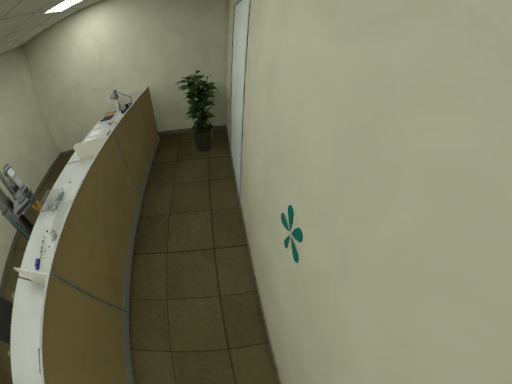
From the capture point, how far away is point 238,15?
1.308 metres

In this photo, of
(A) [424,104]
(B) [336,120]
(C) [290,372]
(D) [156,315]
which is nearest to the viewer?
(A) [424,104]

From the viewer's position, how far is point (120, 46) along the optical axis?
189.9 centimetres

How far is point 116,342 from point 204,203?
1.787m

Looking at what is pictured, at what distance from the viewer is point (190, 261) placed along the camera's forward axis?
178.4 centimetres

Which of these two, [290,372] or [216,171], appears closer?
[290,372]

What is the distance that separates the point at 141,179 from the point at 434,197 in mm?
2709

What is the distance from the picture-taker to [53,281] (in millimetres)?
572

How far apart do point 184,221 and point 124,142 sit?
3.703 feet

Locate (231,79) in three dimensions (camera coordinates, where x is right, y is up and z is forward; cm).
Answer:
(-30.1, 138.3, 212.6)

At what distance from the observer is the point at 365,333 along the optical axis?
0.905 ft

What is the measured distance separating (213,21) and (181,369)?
4084 mm

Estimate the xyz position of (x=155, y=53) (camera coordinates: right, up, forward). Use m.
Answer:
(-1.537, 2.118, 2.193)

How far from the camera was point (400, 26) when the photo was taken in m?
0.143

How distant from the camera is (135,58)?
2.139m

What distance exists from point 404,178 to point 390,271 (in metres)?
0.145

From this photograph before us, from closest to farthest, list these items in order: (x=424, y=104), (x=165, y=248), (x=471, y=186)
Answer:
(x=471, y=186) → (x=424, y=104) → (x=165, y=248)

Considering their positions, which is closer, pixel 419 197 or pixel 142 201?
pixel 419 197

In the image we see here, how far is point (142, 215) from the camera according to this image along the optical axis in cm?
208.3

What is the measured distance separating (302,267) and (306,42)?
66.9 cm

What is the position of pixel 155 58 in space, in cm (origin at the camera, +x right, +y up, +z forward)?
(-155.1, 206.1, 225.3)

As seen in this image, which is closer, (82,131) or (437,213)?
(437,213)

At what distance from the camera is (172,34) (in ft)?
6.725
